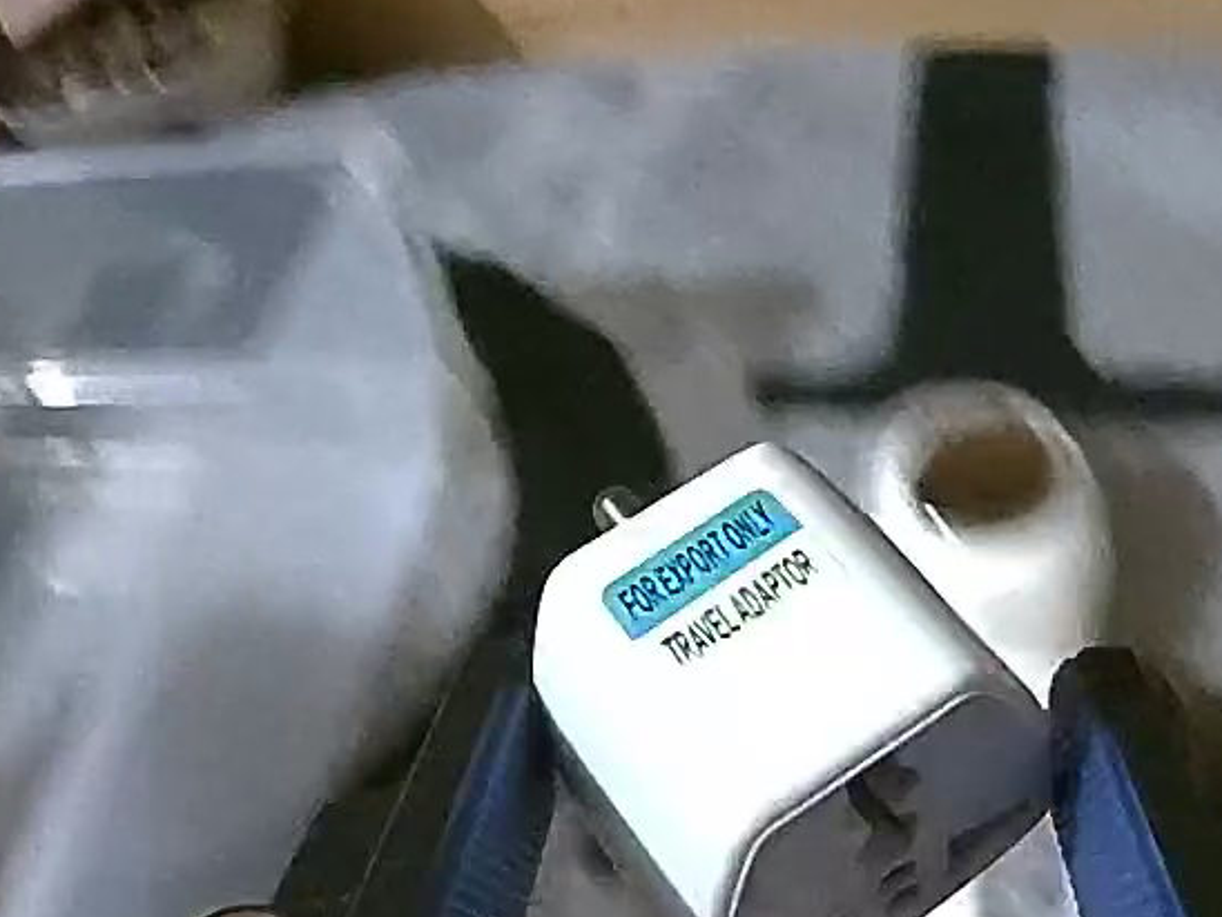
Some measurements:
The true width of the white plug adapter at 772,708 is 31mm.
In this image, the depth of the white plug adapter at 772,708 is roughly 99mm.
